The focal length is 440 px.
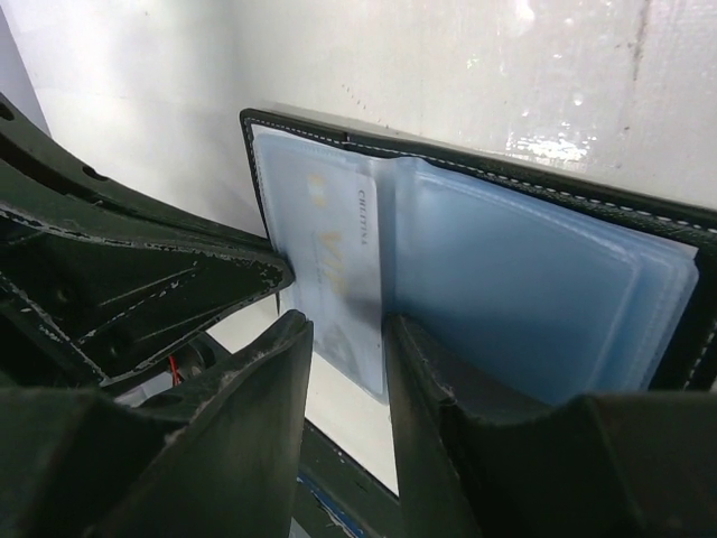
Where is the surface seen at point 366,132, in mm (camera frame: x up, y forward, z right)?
(40, 132, 3)

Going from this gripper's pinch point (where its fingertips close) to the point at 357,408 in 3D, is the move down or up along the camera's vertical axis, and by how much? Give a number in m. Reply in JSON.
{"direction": "down", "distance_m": 0.047}

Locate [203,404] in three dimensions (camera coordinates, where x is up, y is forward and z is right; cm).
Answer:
(-2.2, 7.0, -2.4)

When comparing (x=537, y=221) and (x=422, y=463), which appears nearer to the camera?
(x=422, y=463)

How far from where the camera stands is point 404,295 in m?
0.14

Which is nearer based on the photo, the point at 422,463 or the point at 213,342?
the point at 422,463

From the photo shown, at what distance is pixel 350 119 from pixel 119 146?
0.25 metres

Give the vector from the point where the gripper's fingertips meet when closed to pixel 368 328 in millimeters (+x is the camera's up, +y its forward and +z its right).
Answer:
(-4, 9, 7)

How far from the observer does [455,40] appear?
101 millimetres

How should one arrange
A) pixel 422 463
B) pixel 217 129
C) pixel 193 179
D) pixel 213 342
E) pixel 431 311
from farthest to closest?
1. pixel 213 342
2. pixel 193 179
3. pixel 217 129
4. pixel 431 311
5. pixel 422 463

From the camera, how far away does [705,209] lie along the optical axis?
0.08 meters

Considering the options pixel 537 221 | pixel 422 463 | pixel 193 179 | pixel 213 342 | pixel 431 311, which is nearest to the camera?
pixel 422 463

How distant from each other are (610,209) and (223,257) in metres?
0.13

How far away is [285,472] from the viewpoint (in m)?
0.10

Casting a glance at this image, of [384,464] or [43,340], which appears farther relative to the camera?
[384,464]

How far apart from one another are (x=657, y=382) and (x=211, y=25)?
0.613 ft

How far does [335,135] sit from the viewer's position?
136 mm

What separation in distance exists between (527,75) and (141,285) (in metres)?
0.14

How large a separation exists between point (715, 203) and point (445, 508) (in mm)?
70

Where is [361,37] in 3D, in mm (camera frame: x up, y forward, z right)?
(63, 120, 2)

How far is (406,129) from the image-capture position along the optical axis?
12.1 centimetres

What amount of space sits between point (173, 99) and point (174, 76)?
14 mm

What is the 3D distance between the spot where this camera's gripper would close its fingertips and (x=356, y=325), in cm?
1.4

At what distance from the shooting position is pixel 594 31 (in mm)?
80

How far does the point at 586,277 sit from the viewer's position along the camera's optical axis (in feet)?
0.30

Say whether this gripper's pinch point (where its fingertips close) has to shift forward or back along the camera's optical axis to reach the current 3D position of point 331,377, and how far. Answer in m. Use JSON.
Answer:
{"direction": "forward", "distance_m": 0.059}

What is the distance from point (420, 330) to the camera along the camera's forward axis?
0.12 metres
